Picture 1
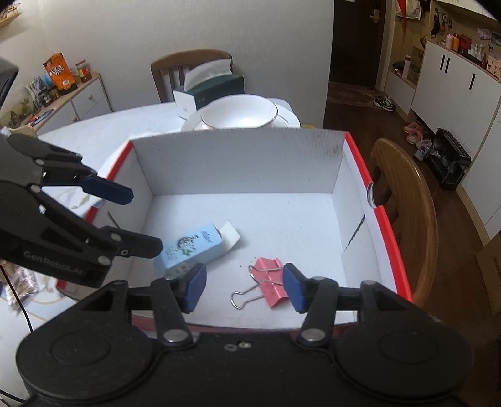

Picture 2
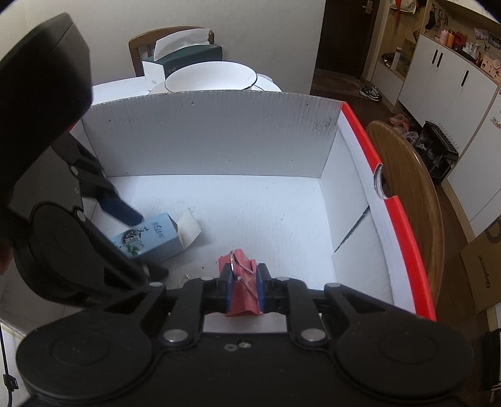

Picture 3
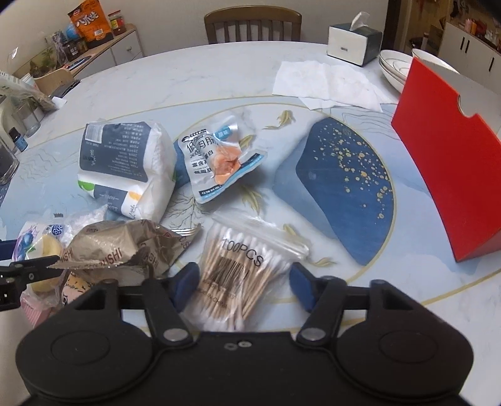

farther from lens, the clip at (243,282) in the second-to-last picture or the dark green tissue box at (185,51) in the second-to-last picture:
The dark green tissue box.
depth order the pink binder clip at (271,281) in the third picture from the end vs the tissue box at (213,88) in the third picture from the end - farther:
The tissue box.
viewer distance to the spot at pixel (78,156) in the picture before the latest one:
0.14 m.
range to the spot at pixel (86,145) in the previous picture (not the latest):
0.21 m.
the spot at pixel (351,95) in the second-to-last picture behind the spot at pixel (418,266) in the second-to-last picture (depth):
1.99 m.
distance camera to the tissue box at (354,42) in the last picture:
0.34 m.
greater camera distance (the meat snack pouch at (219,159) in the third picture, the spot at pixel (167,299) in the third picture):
The meat snack pouch at (219,159) in the third picture.
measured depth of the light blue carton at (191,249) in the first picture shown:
0.25 m.
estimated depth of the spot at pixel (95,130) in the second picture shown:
0.21 m.
